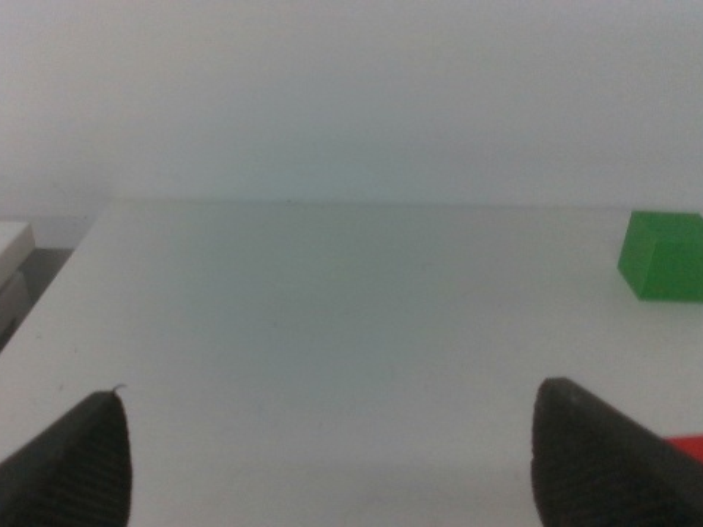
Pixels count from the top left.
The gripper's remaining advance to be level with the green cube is 336 millimetres.
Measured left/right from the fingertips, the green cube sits 254 millimetres to the right.
